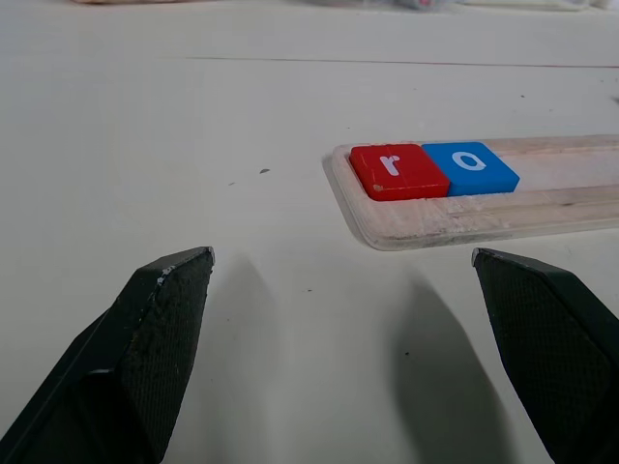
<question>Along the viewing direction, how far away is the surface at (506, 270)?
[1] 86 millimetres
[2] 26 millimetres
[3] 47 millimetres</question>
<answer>[1] 86 millimetres</answer>
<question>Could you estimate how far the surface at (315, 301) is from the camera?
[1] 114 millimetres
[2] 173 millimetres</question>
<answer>[1] 114 millimetres</answer>
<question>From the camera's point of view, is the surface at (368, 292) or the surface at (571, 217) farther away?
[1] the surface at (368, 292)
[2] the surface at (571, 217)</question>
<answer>[2] the surface at (571, 217)</answer>
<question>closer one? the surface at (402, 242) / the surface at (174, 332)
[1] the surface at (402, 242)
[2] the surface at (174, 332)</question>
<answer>[2] the surface at (174, 332)</answer>
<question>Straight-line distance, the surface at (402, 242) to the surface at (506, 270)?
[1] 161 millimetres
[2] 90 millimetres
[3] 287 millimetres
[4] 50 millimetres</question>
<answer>[4] 50 millimetres</answer>
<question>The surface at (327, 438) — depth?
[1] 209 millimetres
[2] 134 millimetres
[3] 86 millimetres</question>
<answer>[3] 86 millimetres</answer>
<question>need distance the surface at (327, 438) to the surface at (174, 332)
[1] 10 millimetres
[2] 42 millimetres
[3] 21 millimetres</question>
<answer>[2] 42 millimetres</answer>
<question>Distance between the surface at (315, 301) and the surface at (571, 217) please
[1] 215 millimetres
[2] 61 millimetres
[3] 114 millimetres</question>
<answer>[3] 114 millimetres</answer>
